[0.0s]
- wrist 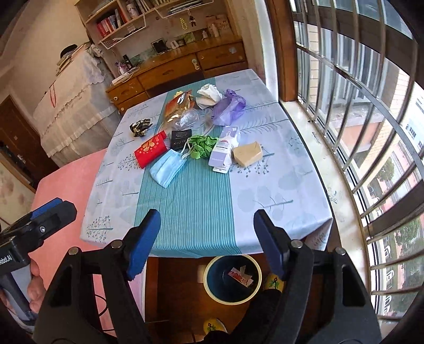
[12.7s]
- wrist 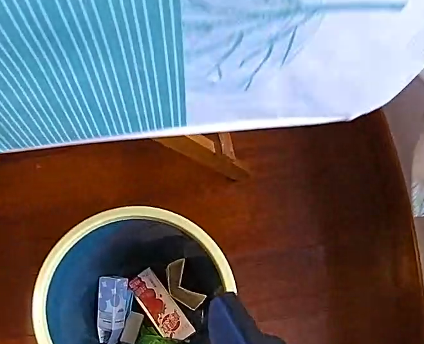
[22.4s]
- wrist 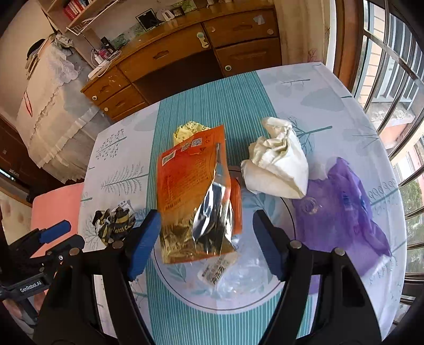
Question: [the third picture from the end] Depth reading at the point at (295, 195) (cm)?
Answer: 27.9 centimetres

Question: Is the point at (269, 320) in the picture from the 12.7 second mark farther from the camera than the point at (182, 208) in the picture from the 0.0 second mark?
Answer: yep

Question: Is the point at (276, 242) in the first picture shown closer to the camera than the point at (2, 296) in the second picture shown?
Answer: yep

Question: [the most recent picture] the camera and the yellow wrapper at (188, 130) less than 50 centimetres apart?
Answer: yep

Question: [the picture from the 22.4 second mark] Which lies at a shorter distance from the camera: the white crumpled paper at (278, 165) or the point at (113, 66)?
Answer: the white crumpled paper at (278, 165)

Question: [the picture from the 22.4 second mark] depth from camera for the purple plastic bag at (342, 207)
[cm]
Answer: 12.1 centimetres

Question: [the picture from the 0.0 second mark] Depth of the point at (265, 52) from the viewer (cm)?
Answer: 65.0 centimetres

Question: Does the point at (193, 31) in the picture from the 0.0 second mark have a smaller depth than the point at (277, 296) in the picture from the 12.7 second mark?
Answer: nope

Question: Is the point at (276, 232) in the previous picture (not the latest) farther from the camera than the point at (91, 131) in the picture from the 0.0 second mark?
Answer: nope

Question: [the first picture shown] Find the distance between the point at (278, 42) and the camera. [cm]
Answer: 64.5 centimetres

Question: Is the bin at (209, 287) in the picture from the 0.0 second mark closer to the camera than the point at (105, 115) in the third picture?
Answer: yep

